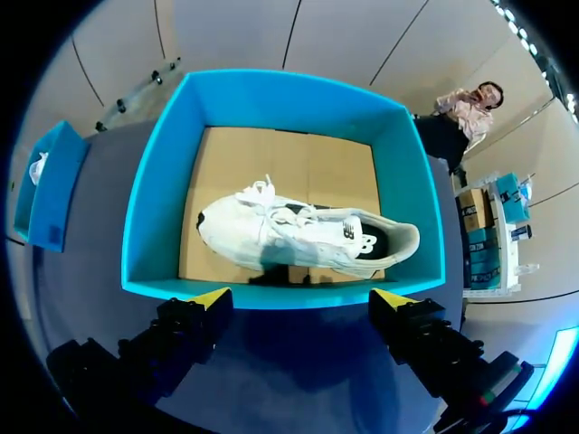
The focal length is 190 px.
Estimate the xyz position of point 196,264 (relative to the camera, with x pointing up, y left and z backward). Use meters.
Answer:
(-0.065, 0.162, -0.255)

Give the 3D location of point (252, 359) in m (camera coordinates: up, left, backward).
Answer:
(-0.221, 0.080, -0.242)

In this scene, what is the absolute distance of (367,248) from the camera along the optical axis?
0.274 m

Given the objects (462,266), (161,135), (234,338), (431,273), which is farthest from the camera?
(462,266)

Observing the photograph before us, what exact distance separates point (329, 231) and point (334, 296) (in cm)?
7.6

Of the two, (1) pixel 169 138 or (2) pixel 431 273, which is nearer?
(1) pixel 169 138

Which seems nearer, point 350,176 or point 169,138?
point 169,138

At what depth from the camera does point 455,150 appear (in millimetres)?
997

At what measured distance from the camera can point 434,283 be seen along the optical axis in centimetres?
18.8

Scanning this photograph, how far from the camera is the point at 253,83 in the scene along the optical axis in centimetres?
22.7

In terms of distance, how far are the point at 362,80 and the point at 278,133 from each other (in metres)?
1.626

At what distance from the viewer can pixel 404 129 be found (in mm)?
269

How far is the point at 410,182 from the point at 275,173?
228 millimetres

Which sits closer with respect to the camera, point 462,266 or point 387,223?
point 387,223

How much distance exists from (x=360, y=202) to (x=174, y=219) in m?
0.319

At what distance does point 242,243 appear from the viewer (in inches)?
8.64

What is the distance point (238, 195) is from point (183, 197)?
0.123 meters

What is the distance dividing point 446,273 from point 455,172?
6.940ft

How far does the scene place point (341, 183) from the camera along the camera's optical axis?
13.56 inches

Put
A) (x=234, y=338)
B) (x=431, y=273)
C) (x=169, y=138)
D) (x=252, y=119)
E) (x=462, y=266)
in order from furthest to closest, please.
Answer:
(x=462, y=266), (x=252, y=119), (x=234, y=338), (x=431, y=273), (x=169, y=138)

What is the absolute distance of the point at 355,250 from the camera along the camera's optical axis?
0.204m

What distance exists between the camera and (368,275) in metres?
0.305

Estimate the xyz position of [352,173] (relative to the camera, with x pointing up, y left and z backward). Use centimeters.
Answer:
(9.6, -9.8, -35.5)
